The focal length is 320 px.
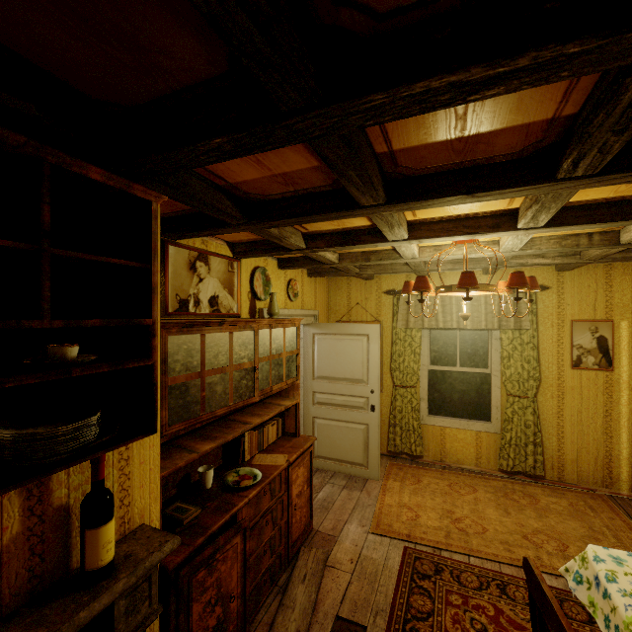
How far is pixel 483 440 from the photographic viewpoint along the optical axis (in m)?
4.48

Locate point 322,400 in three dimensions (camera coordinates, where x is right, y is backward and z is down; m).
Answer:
(0.09, -4.52, 1.21)

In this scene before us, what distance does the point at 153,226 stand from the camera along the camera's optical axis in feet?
4.03

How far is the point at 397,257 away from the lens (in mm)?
3262

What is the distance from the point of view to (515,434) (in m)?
4.22

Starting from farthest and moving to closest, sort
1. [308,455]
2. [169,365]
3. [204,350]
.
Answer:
[308,455], [204,350], [169,365]

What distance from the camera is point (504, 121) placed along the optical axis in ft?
3.74

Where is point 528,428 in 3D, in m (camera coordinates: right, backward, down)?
(2.81, -4.17, 1.48)

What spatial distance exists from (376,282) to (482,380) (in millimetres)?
2113

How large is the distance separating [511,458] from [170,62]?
205 inches

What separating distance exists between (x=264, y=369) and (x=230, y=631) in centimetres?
168

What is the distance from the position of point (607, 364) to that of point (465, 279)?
10.6 feet

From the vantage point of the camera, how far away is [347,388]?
4.38m

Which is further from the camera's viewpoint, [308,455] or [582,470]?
[582,470]

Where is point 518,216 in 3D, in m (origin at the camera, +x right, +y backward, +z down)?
(1.32, -2.06, -0.65)

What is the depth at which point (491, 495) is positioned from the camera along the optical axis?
12.8ft

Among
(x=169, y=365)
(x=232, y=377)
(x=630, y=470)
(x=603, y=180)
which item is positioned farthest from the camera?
(x=630, y=470)

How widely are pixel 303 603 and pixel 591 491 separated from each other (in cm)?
393

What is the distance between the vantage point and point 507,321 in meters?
4.22

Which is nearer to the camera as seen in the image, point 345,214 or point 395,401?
point 345,214

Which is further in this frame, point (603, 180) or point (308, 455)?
point (308, 455)

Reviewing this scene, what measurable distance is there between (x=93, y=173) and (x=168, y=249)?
1360 mm

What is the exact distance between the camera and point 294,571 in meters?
2.70
